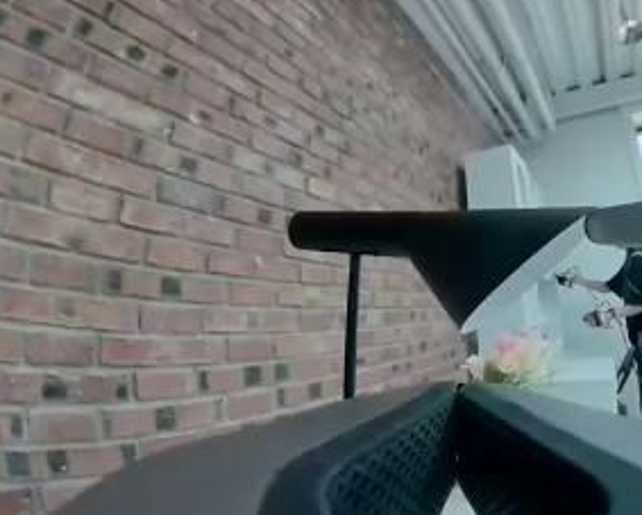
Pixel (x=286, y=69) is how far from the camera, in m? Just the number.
0.911
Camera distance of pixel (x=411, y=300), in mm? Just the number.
1251
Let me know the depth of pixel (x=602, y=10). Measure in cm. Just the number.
132.5
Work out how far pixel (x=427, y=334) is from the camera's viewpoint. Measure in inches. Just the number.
51.2
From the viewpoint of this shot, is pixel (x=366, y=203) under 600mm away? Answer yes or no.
no
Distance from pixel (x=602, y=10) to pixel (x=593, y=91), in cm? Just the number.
89.4
